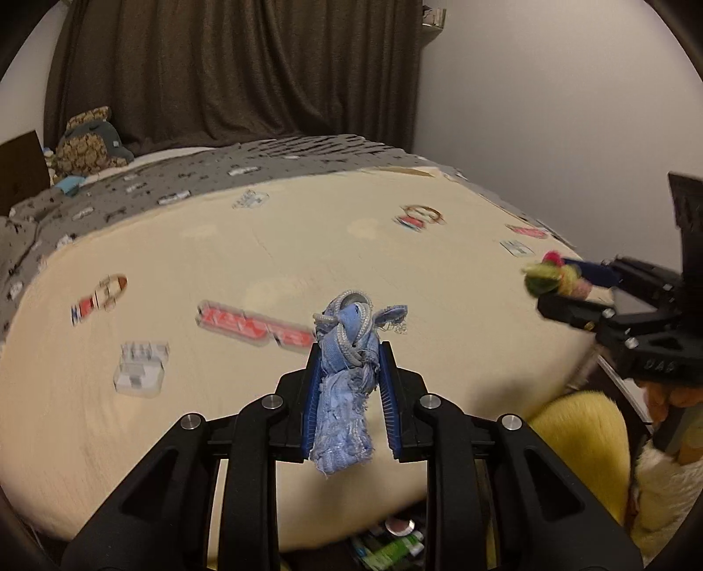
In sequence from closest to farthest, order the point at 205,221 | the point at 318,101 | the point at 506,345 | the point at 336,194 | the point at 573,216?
the point at 506,345, the point at 205,221, the point at 336,194, the point at 573,216, the point at 318,101

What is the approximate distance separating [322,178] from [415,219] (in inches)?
11.14

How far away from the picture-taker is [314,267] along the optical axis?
1.185 ft

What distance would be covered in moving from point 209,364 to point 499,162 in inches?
66.61

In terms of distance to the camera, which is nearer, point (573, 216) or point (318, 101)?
point (573, 216)

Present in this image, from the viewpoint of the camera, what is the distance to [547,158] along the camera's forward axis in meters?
1.029

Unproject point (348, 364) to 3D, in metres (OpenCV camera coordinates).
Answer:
(-0.001, 0.033, 0.106)

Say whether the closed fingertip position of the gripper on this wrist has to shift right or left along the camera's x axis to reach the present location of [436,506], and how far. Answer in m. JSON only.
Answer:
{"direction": "right", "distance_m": 0.019}

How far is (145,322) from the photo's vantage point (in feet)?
0.841

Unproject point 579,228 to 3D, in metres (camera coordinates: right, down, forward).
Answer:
(1.156, -0.277, 0.984)

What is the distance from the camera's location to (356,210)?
0.514 metres

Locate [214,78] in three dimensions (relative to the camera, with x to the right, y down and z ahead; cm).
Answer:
(-75.4, -112.9, 102.9)

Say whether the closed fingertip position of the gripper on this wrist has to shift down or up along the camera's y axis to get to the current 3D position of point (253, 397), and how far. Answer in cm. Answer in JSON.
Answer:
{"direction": "down", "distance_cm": 6.4}

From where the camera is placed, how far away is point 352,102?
1.500 meters

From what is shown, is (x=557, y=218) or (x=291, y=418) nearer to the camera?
(x=291, y=418)

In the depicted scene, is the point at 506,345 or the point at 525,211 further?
the point at 525,211

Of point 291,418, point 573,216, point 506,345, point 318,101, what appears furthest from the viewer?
point 318,101

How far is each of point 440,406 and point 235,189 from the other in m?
0.652

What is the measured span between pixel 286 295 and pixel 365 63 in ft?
5.877

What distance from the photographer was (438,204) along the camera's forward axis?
1.892 feet

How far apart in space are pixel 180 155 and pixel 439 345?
1.403m

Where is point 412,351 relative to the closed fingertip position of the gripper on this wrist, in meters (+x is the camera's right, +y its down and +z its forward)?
(0.061, 0.034, 0.129)

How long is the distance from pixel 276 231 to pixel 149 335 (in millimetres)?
263

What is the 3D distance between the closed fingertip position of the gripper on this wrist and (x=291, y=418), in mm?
61

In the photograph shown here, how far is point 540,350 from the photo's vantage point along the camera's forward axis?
0.263 meters

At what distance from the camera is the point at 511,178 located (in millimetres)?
1290

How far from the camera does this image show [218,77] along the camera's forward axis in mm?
1038
